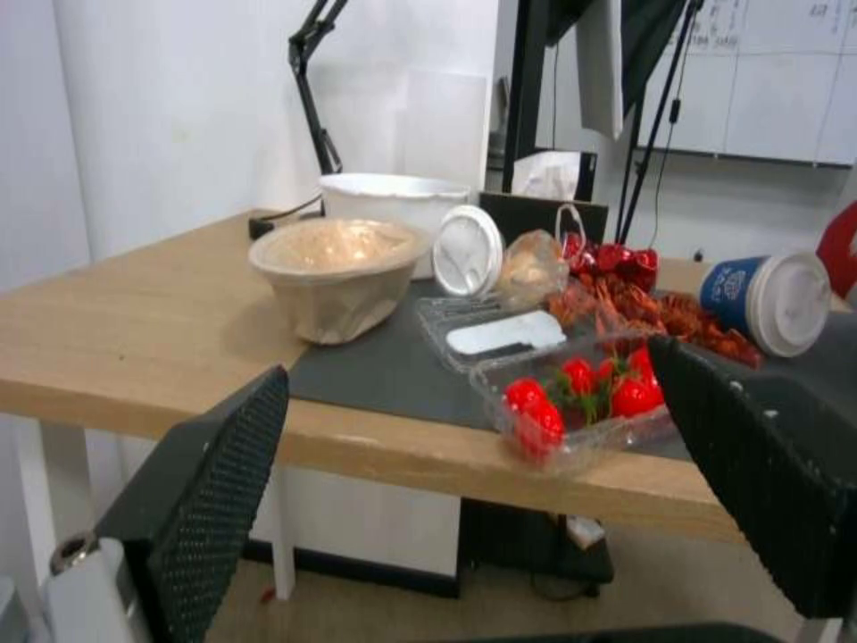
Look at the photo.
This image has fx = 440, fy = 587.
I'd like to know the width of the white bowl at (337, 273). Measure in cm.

About 11.7 centimetres

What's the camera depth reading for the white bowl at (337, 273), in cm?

About 33.1 centimetres

